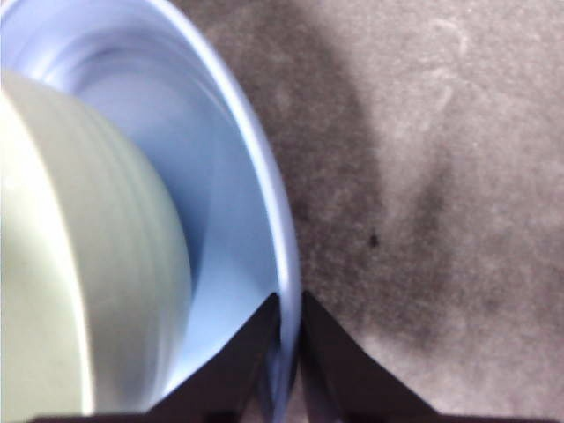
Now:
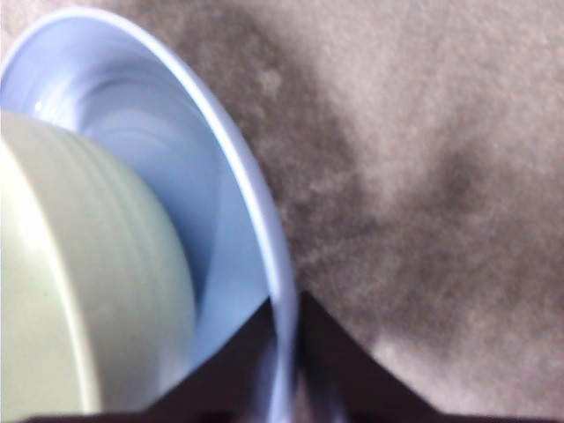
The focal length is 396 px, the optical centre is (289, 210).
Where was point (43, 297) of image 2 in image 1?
out of view
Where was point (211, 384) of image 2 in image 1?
on the gripper
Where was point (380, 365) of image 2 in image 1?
on the gripper
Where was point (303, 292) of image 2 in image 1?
on the gripper
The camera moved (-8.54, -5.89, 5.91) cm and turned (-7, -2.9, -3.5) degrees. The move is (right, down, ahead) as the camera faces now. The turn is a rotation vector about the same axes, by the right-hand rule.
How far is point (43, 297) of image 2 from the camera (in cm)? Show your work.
In image 1: out of view, so can't triangulate
Depth ≈ 17.5 cm
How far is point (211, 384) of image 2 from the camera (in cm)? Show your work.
In image 1: it moves with the camera, so can't triangulate
Depth ≈ 7.4 cm
